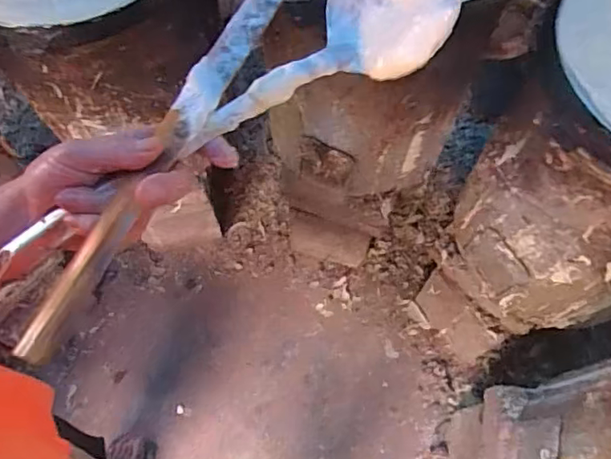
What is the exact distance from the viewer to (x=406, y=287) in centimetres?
139.5

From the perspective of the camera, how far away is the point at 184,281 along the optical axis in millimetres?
1404

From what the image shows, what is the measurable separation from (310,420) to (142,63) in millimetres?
881

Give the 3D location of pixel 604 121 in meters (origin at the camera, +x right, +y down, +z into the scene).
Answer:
(0.325, -0.118, 0.621)

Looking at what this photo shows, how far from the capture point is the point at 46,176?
32.6 cm

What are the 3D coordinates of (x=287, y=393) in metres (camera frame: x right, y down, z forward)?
(-0.044, 0.386, 1.308)

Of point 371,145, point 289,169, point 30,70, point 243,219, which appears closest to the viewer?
point 30,70

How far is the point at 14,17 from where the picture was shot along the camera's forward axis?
662 millimetres

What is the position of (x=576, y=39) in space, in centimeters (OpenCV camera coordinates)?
(30.9, -21.7, 64.9)

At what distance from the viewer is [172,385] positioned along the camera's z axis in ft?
4.255

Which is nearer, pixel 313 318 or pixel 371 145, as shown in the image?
pixel 371 145

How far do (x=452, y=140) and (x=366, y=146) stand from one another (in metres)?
0.591

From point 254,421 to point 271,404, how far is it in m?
0.053

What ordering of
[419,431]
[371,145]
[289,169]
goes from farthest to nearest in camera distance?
[419,431], [289,169], [371,145]

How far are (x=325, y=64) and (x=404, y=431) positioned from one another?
111.6 cm

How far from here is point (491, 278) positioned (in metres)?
0.980

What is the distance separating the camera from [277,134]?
102.9 cm

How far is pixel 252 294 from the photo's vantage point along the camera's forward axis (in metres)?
1.399

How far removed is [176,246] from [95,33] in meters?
0.765

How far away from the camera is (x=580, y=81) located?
63.1 centimetres

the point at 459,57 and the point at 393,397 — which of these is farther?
the point at 393,397

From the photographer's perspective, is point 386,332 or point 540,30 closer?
point 540,30

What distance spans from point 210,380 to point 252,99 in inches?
42.45
